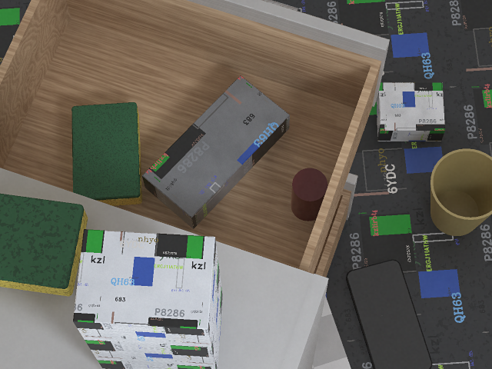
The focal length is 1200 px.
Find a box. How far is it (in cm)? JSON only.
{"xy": [149, 300], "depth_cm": 83.8}
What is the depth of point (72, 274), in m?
1.00
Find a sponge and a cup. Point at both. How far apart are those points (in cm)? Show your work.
Sponge: at (107, 153), depth ≈ 118.5 cm
Cup: at (461, 191), depth ≈ 151.6 cm
Offset across the image ≈ 41.2 cm
Depth offset = 151.6 - 118.5 = 33.1 cm
Total distance = √(offset across the image² + depth offset²) = √(41.2² + 33.1²) = 52.8 cm
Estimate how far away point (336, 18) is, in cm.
160.9
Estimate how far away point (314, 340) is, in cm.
116.7
